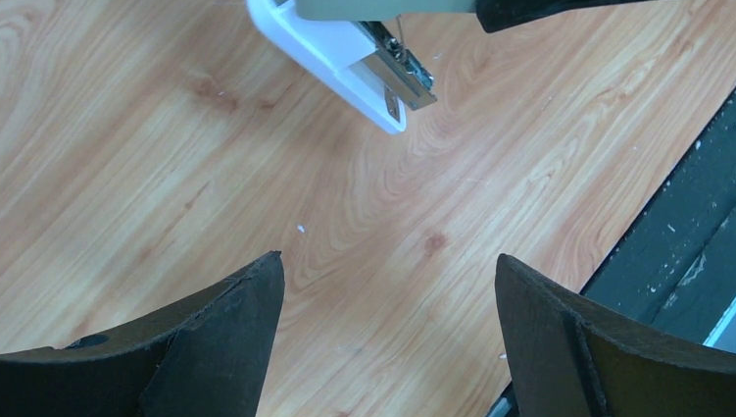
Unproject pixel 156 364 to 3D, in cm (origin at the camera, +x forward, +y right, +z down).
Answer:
(6.9, -3.4, 2.5)

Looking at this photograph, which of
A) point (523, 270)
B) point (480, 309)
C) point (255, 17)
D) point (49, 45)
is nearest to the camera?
point (523, 270)

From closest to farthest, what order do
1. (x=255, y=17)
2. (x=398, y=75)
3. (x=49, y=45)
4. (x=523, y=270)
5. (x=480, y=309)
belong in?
(x=523, y=270), (x=255, y=17), (x=398, y=75), (x=49, y=45), (x=480, y=309)

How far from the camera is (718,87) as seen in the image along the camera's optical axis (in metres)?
0.33

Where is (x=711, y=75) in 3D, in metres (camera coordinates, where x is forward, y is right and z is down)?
(0.327, 0.280, -0.109)

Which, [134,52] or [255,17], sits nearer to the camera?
[255,17]

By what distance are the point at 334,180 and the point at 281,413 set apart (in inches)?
6.13

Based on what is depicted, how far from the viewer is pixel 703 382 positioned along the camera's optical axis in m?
0.05

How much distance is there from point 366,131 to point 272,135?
0.06 m

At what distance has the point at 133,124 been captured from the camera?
9.97 inches

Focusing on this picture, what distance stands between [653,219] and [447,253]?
17.5cm

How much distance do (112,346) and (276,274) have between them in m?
0.07

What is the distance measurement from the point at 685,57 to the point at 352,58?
30.8cm

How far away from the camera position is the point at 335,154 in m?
0.28

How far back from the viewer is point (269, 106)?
0.874 feet

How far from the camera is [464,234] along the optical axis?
0.965 ft

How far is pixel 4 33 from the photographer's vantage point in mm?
240

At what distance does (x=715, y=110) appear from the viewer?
0.33m

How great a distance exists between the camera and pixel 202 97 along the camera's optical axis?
25.9 cm

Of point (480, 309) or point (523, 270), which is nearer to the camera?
point (523, 270)

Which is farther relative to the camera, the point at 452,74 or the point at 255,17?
the point at 452,74

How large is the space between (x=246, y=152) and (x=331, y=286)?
100 mm

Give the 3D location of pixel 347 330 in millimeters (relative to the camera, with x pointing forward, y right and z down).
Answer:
(282, -13, 81)
